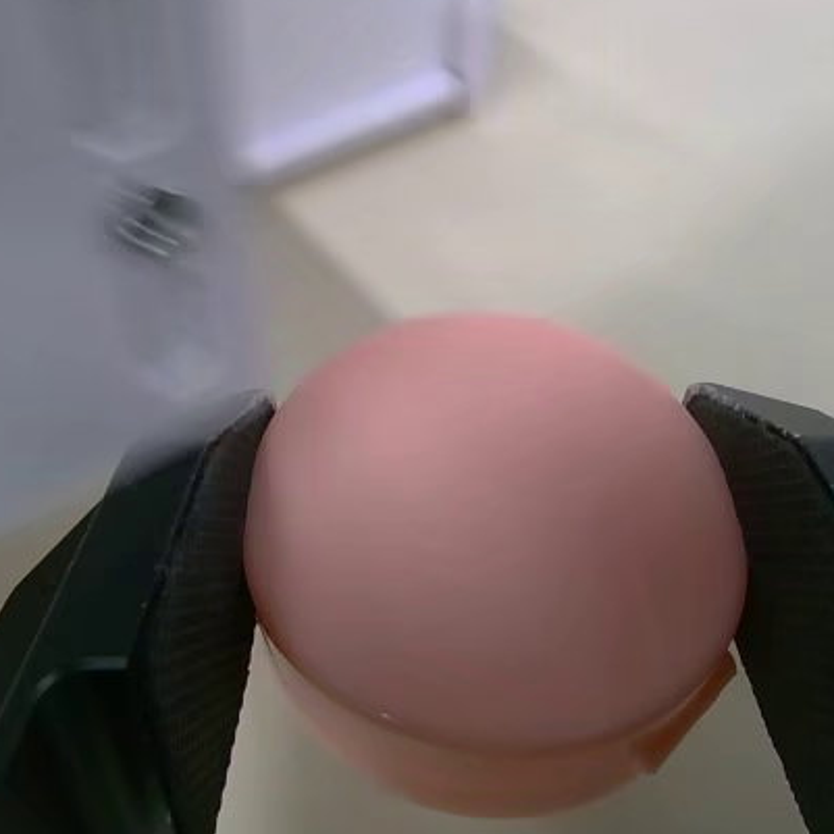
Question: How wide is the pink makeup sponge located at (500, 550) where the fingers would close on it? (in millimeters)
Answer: 48mm

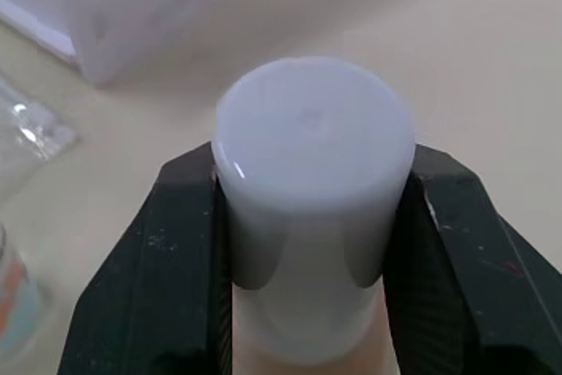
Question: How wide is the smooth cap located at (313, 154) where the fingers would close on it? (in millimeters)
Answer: 22mm

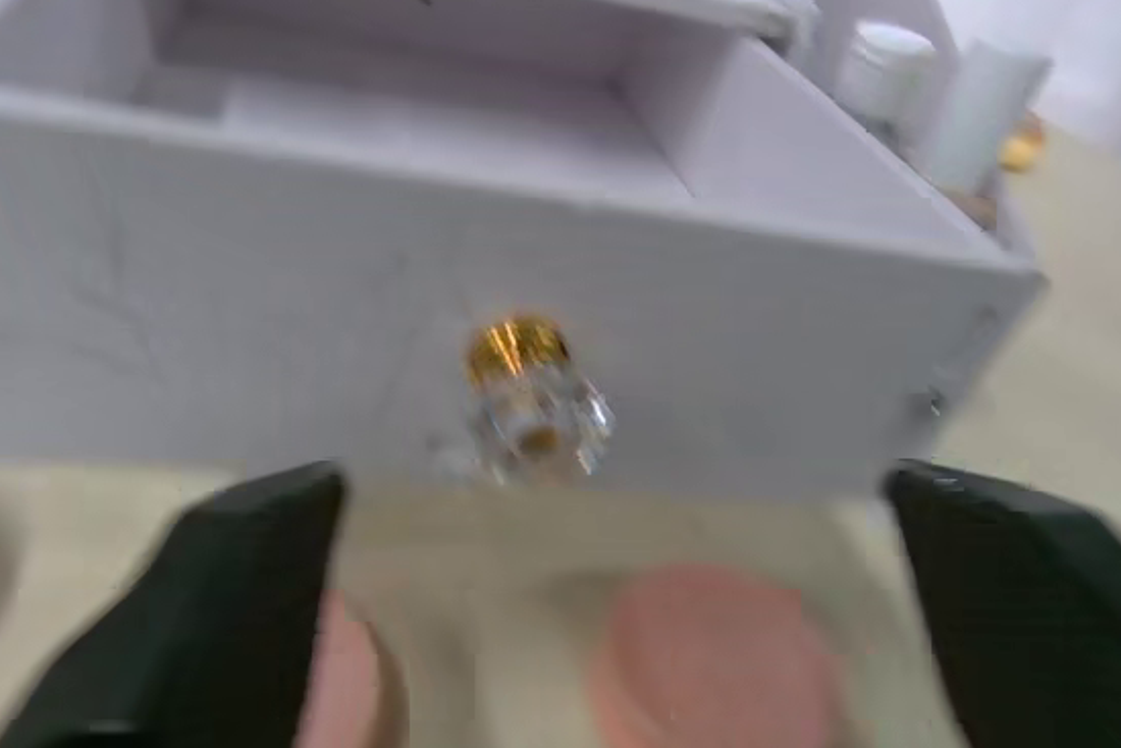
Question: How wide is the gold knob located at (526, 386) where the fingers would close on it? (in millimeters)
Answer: 16mm

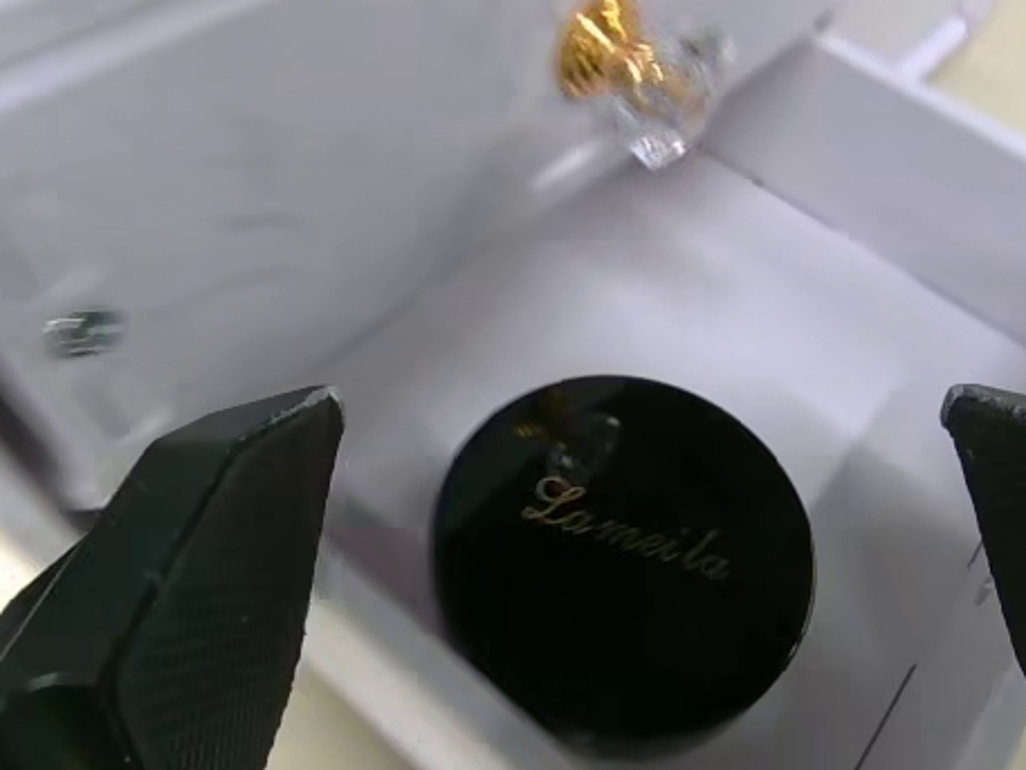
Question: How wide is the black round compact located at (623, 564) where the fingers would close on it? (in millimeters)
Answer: 42mm

